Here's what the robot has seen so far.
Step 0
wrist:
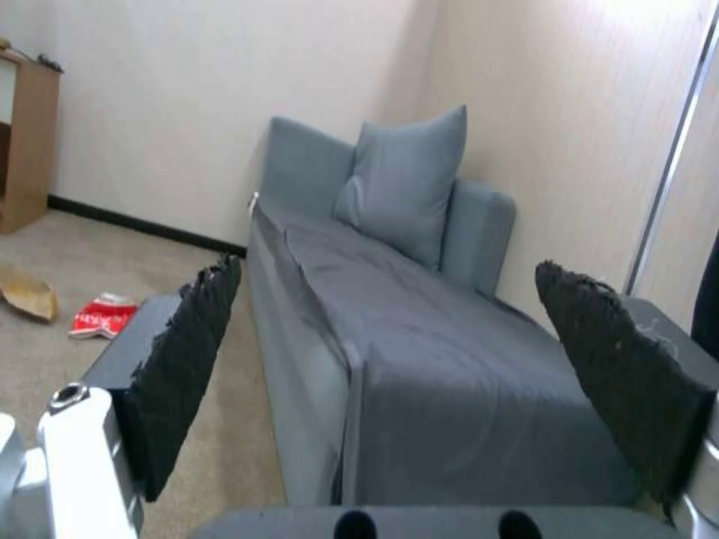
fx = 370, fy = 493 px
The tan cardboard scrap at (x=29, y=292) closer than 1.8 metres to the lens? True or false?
true

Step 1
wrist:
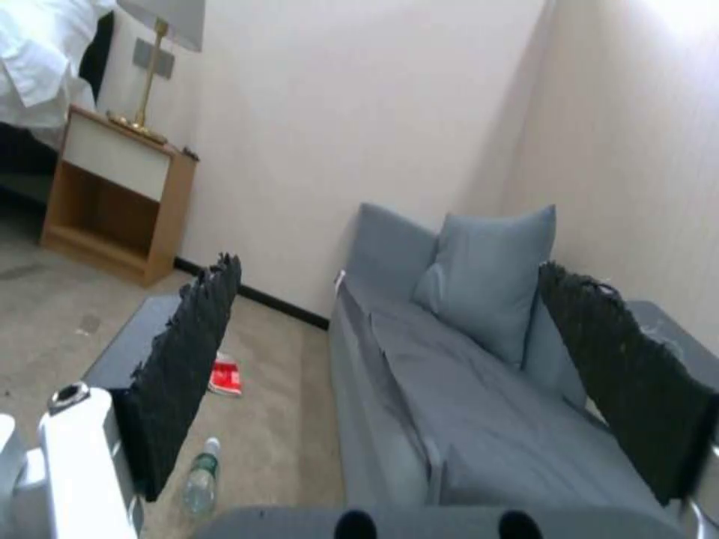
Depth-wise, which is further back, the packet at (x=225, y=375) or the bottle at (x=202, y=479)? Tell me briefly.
The packet, it's more distant.

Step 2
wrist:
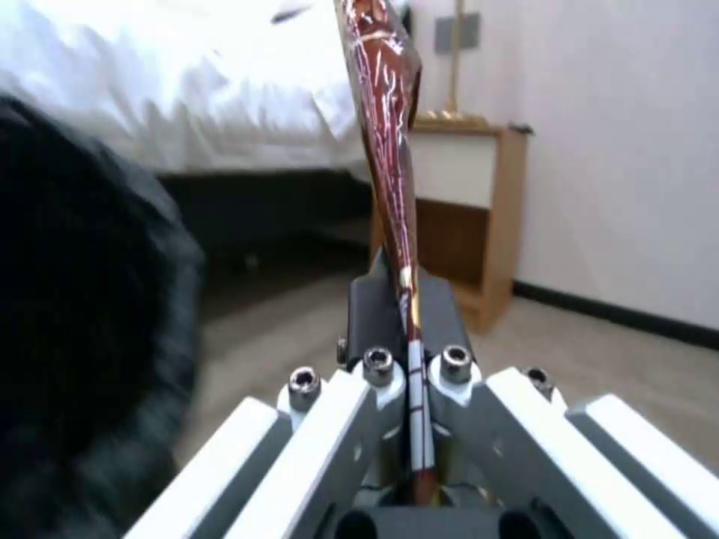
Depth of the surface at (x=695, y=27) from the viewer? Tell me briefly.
Roughly 1.00 metres from the viewpoint.

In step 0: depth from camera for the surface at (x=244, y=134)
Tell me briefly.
About 1.79 metres.

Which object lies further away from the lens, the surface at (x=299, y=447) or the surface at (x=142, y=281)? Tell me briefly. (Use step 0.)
Probably the surface at (x=142, y=281).

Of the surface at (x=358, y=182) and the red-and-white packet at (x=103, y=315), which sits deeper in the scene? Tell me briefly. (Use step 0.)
The surface at (x=358, y=182) sits farther back.

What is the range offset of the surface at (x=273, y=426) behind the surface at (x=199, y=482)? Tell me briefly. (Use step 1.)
The surface at (x=273, y=426) is 0.38 metres farther back.

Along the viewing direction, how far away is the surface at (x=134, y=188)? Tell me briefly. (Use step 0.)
Its depth is about 1.67 metres.

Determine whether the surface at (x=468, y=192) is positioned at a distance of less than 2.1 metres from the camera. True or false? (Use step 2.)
true

